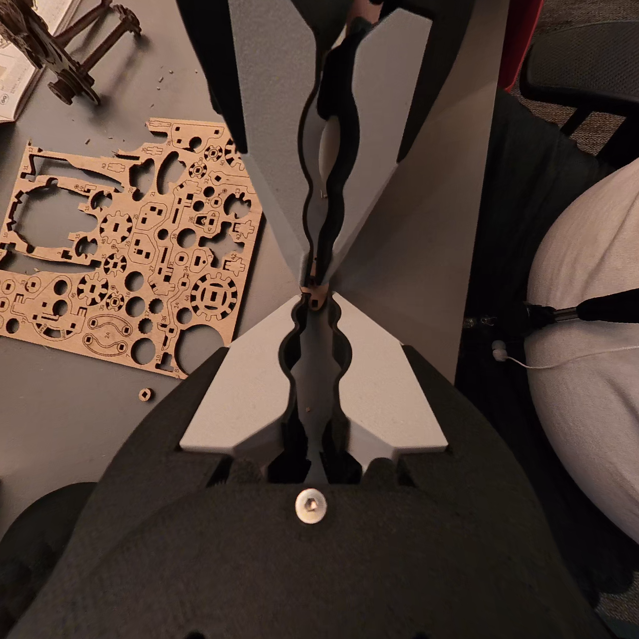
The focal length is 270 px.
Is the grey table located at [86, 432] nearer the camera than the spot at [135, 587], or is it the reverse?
the spot at [135, 587]
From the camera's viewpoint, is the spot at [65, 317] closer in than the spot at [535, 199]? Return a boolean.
true
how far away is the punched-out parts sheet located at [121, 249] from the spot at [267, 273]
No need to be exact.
10 cm
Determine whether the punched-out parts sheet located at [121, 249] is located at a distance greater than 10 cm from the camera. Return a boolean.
true
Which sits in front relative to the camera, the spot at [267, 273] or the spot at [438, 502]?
the spot at [438, 502]
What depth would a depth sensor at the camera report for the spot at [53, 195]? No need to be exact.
19 cm
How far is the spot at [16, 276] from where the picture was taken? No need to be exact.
18 cm
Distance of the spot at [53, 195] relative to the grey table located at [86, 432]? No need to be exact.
17 cm
